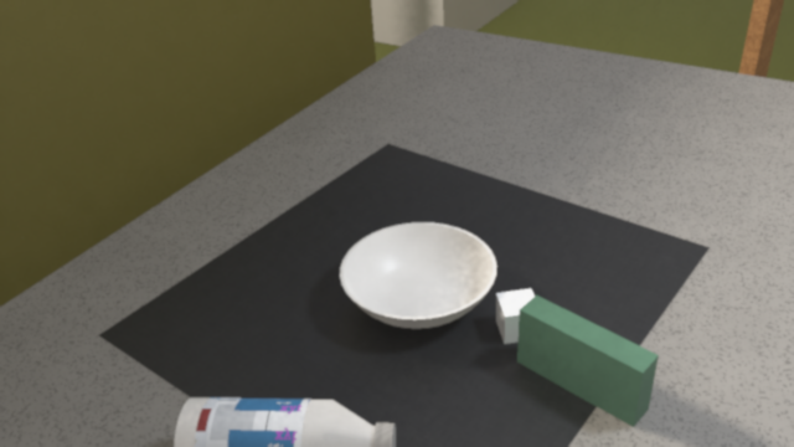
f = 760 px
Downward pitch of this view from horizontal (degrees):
34°
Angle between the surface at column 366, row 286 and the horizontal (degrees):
43°
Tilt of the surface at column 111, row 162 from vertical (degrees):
0°
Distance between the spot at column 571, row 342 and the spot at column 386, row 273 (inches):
9in
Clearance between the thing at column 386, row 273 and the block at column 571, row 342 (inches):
2in
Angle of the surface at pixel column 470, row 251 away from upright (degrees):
31°
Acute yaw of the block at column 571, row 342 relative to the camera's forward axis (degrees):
44°
